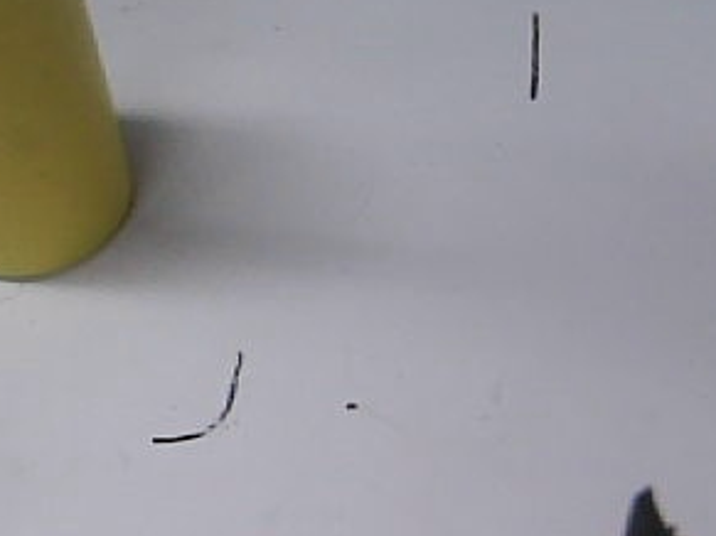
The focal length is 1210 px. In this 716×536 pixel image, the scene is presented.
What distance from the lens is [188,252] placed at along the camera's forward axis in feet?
1.225

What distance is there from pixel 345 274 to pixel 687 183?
114mm

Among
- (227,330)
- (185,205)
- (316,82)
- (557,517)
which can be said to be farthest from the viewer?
(316,82)

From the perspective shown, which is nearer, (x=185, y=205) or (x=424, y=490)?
(x=424, y=490)

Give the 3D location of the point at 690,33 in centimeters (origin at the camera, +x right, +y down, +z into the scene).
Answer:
(11.5, -8.1, 42.0)

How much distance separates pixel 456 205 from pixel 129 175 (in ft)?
0.335

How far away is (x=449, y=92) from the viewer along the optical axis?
40.6cm

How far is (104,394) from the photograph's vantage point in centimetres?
34.8

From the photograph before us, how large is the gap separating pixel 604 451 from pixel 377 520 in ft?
0.220

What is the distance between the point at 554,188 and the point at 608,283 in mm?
38

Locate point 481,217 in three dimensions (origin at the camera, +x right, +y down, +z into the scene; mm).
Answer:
(39, -16, 380)

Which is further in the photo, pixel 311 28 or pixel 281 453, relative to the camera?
pixel 311 28

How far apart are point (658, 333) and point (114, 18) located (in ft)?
0.696

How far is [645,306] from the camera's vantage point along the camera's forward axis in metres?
0.363

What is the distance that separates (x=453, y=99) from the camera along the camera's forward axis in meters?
0.405

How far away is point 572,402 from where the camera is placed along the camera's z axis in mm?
347

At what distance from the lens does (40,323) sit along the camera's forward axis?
0.360 meters

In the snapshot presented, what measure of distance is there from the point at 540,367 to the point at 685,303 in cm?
5.0

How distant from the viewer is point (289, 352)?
0.356 m

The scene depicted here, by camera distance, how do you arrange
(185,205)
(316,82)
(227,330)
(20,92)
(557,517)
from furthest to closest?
(316,82) > (185,205) > (227,330) > (557,517) > (20,92)

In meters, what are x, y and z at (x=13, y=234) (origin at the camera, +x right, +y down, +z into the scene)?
(-0.098, -0.009, 0.348)

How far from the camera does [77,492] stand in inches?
13.11

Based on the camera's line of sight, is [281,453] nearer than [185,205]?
Yes
